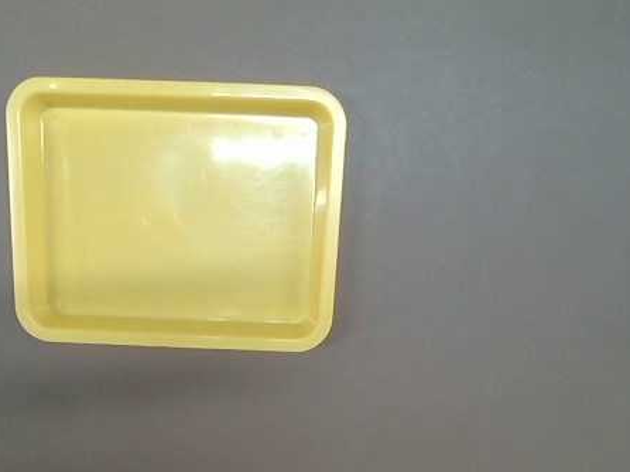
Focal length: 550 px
Facing the lens head-on, would the yellow tray located at (173, 88) be off to your right or left? Return JSON. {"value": "right"}
Pulling the yellow tray located at (173, 88) toward the side edge of the photo it's closest to: right or left? Return JSON. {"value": "left"}
